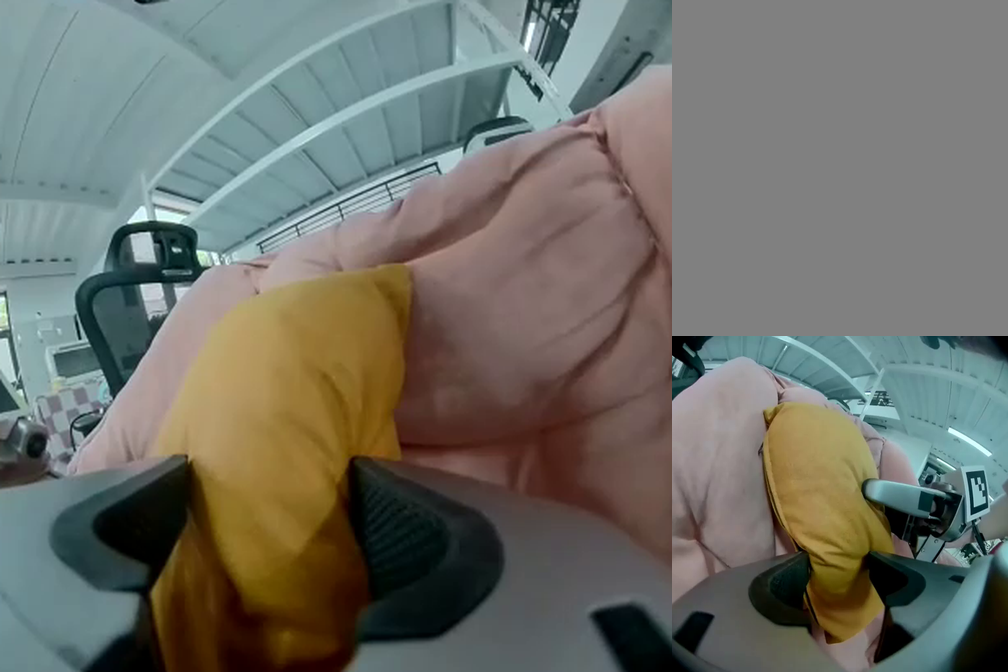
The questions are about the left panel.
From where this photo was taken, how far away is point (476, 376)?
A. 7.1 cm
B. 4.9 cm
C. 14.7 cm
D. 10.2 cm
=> C. 14.7 cm
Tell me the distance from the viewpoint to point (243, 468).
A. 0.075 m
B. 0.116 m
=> A. 0.075 m
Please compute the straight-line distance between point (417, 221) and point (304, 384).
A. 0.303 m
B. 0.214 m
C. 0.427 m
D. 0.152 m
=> D. 0.152 m
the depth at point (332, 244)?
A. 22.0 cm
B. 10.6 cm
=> A. 22.0 cm
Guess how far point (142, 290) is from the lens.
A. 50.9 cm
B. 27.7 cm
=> A. 50.9 cm
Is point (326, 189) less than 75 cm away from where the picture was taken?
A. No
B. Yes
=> A. No
